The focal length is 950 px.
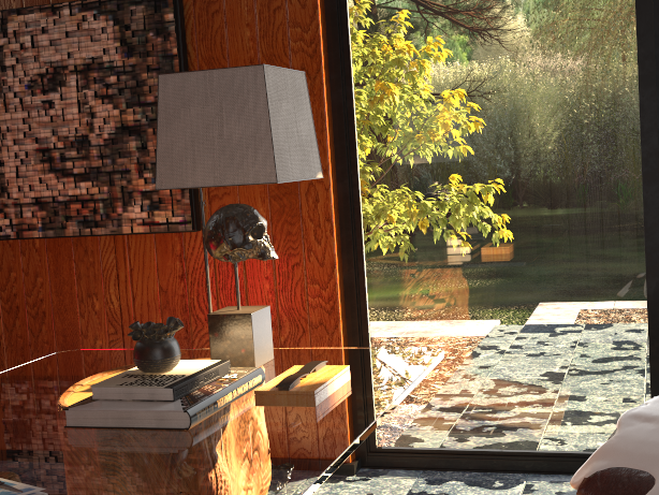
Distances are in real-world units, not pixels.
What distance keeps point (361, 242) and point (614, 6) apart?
1180mm

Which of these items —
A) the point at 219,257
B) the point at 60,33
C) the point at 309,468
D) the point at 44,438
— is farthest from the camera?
the point at 60,33

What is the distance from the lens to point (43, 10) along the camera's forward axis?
3.59 metres

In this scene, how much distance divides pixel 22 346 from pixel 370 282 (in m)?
1.46

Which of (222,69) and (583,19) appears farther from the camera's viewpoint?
(583,19)

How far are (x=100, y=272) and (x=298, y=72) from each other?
5.31 ft

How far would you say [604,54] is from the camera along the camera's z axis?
3088mm

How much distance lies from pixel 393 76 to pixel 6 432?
1.90 meters

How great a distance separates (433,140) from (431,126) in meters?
0.05

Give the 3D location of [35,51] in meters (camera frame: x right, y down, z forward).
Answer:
(-1.09, -0.73, 3.61)

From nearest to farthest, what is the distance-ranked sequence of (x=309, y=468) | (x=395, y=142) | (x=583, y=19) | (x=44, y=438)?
(x=309, y=468), (x=44, y=438), (x=583, y=19), (x=395, y=142)

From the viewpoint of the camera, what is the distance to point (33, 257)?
380 centimetres

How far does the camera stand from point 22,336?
3859 millimetres

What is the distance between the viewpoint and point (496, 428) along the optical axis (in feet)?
11.0

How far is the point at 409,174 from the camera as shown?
11.0 ft

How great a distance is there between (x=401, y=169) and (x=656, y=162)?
34.1 inches

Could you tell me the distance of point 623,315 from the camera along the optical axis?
10.4 ft

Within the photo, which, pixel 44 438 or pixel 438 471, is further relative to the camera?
pixel 438 471

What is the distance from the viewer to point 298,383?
2033 millimetres

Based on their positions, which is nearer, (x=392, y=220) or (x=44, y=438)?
(x=44, y=438)

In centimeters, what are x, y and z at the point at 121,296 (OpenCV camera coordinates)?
(-79, 19, 369)

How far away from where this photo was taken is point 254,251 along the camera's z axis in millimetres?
2366

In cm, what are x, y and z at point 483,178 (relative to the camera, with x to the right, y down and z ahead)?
(53, -24, 327)
